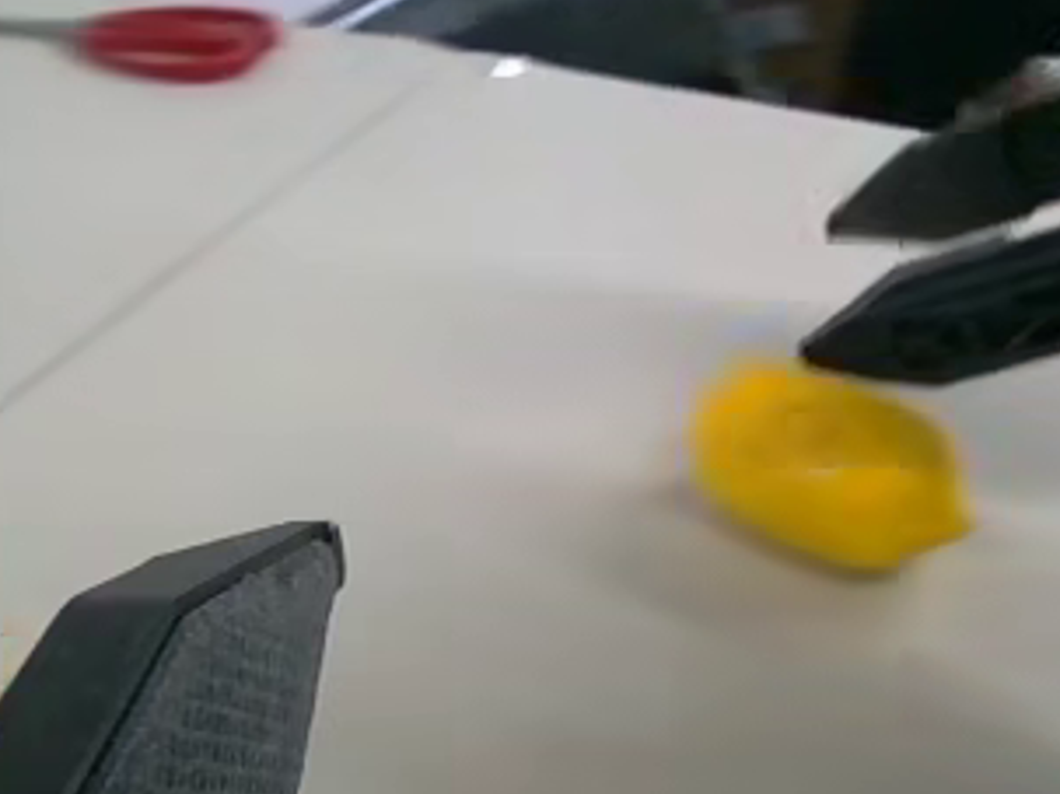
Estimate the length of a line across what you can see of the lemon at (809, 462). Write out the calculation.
Real span ≈ 7.4 cm
Edge pixels: (692, 417), (969, 523)
Apparent span = √((969 − 692)² + (523 − 417)²) = 297 px
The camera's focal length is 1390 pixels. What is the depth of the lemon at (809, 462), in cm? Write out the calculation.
Distance from the camera = focal length × real span ÷ apparent span = 1390 × 7.4 ÷ 297 = 34.6 cm
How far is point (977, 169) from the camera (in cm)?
35.7
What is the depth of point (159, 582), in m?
0.081
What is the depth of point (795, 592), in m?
0.338
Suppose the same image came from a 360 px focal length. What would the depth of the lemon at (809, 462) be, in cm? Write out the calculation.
Distance from the camera = focal length × real span ÷ apparent span = 360 × 7.4 ÷ 297 = 9.0 cm
